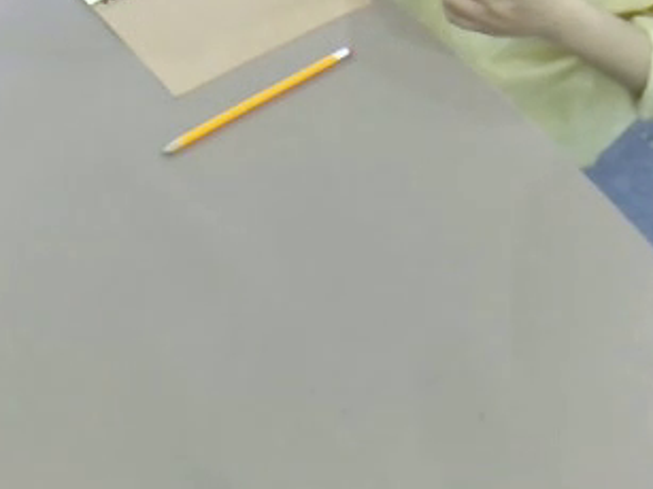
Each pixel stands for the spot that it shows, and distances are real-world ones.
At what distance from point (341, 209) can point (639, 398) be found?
0.249 metres

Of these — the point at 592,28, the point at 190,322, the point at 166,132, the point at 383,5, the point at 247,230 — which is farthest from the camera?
the point at 383,5

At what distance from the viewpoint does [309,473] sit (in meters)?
0.453

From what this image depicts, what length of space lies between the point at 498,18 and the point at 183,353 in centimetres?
38.7

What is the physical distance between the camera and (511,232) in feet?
1.837

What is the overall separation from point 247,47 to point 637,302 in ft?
1.203

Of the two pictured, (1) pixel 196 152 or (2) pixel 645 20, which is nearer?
(1) pixel 196 152

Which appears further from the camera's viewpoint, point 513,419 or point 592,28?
point 592,28

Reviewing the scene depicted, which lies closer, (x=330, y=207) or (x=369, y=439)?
(x=369, y=439)

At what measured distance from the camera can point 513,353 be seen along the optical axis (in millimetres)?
510

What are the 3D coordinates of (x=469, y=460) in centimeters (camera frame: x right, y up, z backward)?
(9.1, -13.3, -46.7)

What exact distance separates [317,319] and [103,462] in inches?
6.54

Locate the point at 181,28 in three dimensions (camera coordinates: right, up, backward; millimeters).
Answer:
(-119, 186, -637)

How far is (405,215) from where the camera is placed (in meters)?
0.558

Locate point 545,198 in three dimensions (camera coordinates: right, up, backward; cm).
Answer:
(16.8, 3.7, -58.0)

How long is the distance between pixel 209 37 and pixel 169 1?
0.201 feet

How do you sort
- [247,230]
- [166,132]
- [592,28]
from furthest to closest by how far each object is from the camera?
[592,28] → [166,132] → [247,230]

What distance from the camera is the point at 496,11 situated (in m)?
0.631

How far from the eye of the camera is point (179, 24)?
25.21 inches

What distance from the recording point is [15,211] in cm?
52.9

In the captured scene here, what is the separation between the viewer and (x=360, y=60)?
0.636m

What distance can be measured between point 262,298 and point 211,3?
0.294 meters

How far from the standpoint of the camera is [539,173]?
23.31 inches
